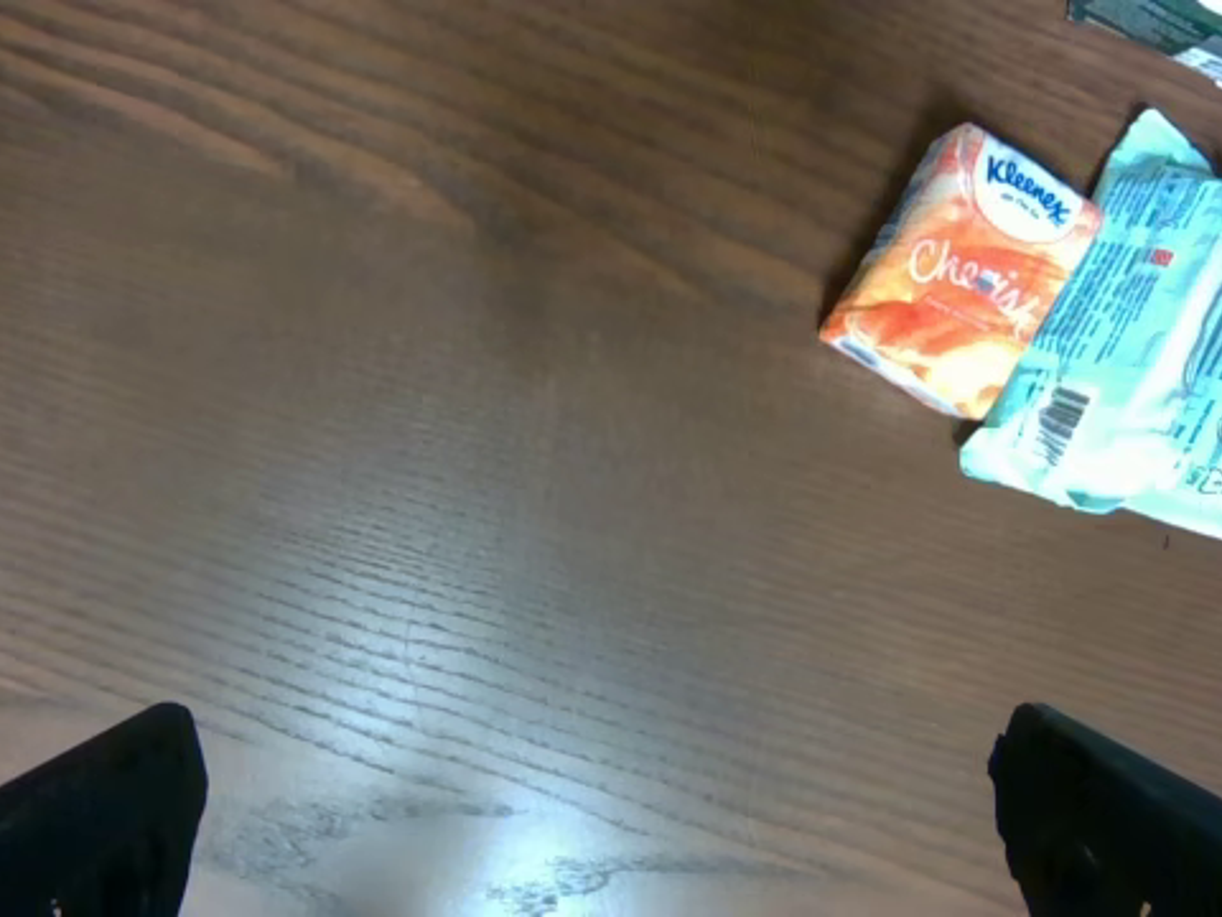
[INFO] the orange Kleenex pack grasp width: 5.4 cm.
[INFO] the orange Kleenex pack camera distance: 24.1 cm.
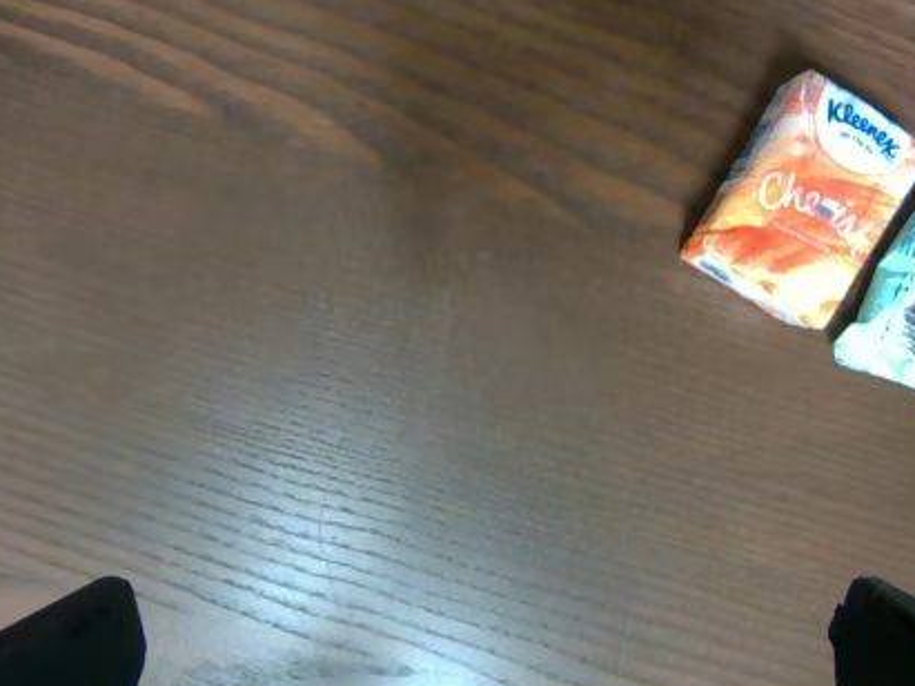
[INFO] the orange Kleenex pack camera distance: 24.0 cm.
